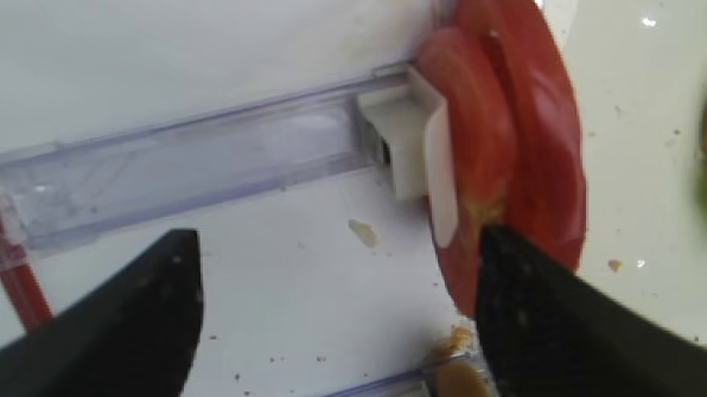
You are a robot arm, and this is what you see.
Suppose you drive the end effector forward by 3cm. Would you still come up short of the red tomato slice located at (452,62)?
yes
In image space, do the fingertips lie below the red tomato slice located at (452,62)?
yes
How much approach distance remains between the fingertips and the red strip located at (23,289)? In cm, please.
7.3cm
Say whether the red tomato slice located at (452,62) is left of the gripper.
no
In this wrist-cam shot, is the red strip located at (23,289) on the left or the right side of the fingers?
left
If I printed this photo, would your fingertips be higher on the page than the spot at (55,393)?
yes
